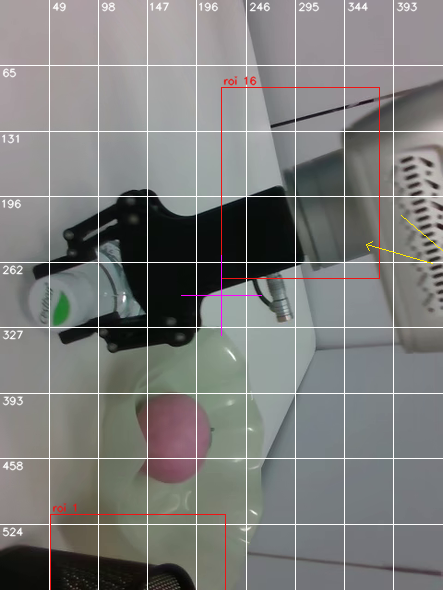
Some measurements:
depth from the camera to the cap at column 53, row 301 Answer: approx. 32.5 cm
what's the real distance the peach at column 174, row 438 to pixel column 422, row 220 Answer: approx. 25.5 cm
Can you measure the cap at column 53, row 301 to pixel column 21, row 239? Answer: approx. 5.8 cm
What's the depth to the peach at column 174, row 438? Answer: approx. 41.0 cm
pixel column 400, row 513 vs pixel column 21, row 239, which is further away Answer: pixel column 400, row 513
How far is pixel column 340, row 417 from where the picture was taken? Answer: approx. 73.7 cm
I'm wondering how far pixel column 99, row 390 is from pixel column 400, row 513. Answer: approx. 34.5 cm
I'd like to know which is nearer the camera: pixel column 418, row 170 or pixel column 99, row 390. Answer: pixel column 418, row 170
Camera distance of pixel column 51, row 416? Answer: approx. 36.5 cm
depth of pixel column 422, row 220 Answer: approx. 22.5 cm
